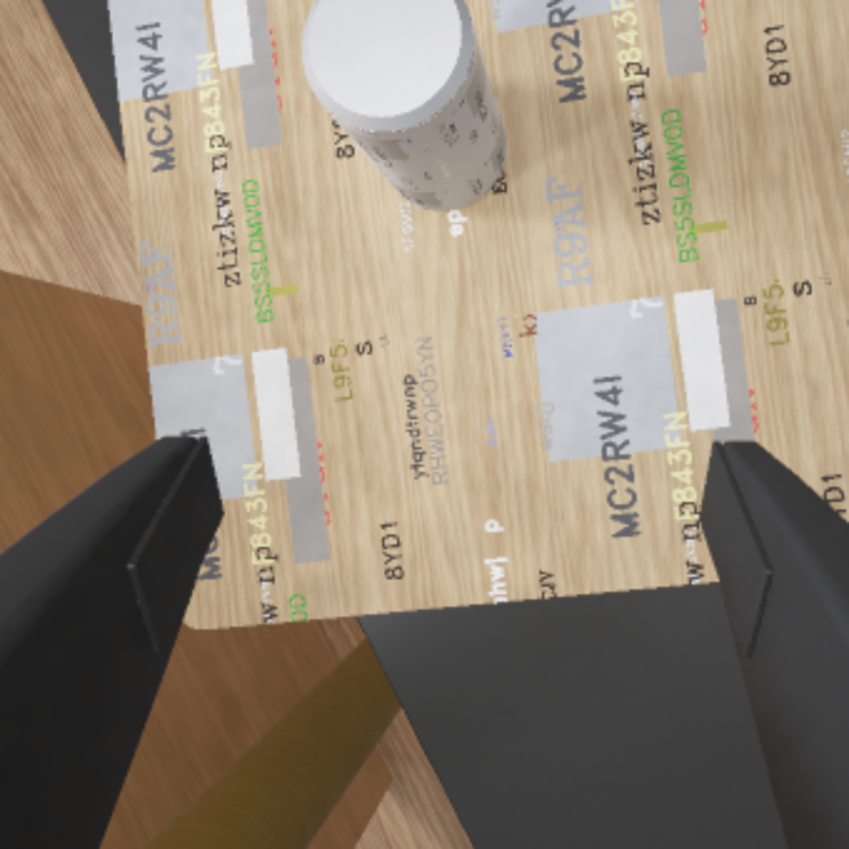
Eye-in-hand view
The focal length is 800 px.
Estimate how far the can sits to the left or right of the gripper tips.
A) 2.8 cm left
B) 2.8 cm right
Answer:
A
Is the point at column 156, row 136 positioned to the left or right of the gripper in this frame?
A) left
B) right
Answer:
A
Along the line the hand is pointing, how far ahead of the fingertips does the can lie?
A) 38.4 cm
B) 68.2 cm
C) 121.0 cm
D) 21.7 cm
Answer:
D
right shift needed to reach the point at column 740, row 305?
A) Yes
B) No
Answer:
A
